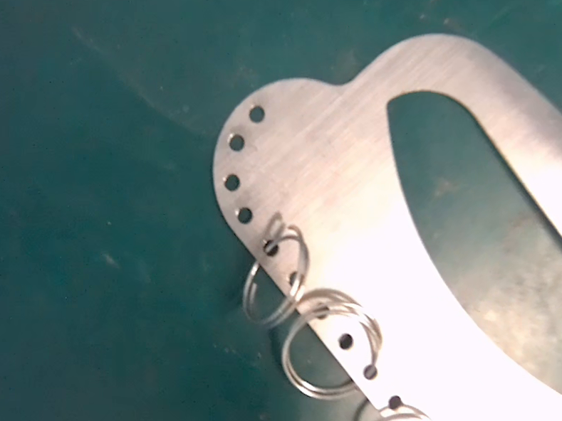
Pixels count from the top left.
Q1. Is the separation between the point at x=119, y=109 and the camera under 30 centimetres?
A: No
B: Yes
A1. B: Yes

Q2. Depth of the point at x=340, y=151 from the viewer?
A: 12.6 centimetres
B: 7.4 centimetres
C: 4.3 centimetres
A2. A: 12.6 centimetres

Q3. Tell me the distance from the viewpoint to the point at x=466, y=130.
A: 5.9 centimetres
B: 4.0 centimetres
C: 8.7 centimetres
D: 12.8 centimetres
A3. D: 12.8 centimetres

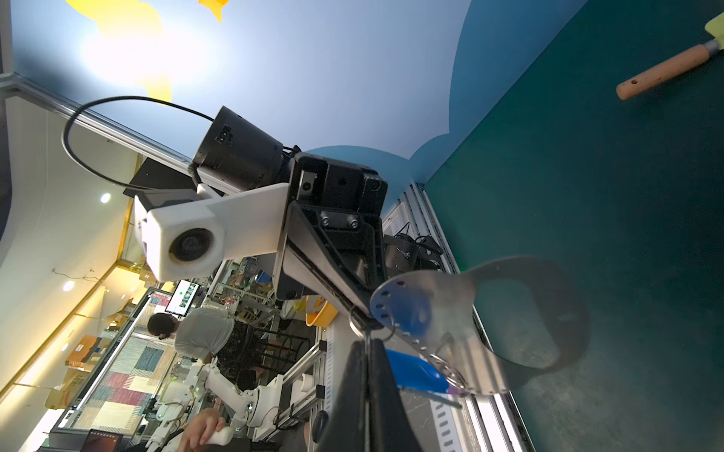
Q4. Is the separation between the point at x=553, y=48 and the camera under 90 centimetres?
A: Yes
B: No
A4. A: Yes

Q5. Depth of the point at x=218, y=125 from the viewer?
A: 12.2 centimetres
B: 7.5 centimetres
C: 19.8 centimetres
D: 32.0 centimetres
A5. C: 19.8 centimetres

Q6. Tell me the distance from the viewpoint to the point at x=275, y=193.
A: 17.0 centimetres
B: 25.8 centimetres
C: 59.5 centimetres
D: 39.1 centimetres
A6. A: 17.0 centimetres

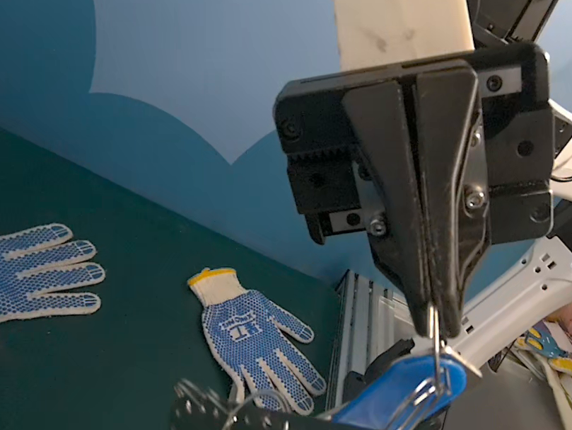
Q7. Is the separation between the point at x=225, y=115 and the camera under 100 centimetres?
A: Yes
B: No
A7. A: Yes

Q8. Depth of the point at x=342, y=5 from the viewer?
A: 15.4 centimetres
B: 22.4 centimetres
A8. A: 15.4 centimetres

Q9. Tell me the distance from the viewpoint to the point at x=428, y=224.
A: 12.2 centimetres
B: 45.5 centimetres
C: 18.9 centimetres
D: 29.3 centimetres
A9. A: 12.2 centimetres

